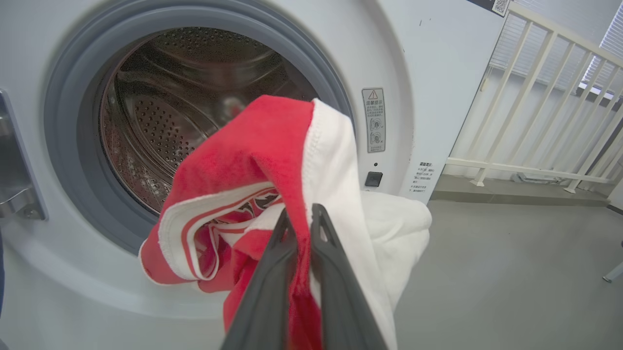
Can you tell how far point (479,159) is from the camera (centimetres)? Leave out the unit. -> 142.4
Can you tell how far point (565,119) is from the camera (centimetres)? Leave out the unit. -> 139.4
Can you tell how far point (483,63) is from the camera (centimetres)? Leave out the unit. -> 22.2
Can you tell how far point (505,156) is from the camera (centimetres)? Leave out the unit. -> 145.5
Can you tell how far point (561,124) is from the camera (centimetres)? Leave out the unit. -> 140.6
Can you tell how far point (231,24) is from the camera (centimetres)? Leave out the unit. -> 18.8
